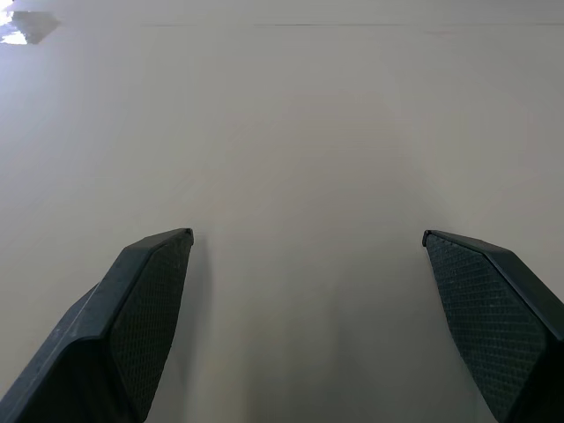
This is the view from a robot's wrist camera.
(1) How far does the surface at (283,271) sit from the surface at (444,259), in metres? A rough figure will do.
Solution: about 0.04 m
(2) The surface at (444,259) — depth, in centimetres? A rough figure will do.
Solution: about 9 cm
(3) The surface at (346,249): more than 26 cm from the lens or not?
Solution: nope
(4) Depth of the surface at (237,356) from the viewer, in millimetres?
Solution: about 89 mm
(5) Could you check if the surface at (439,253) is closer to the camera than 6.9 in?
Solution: yep
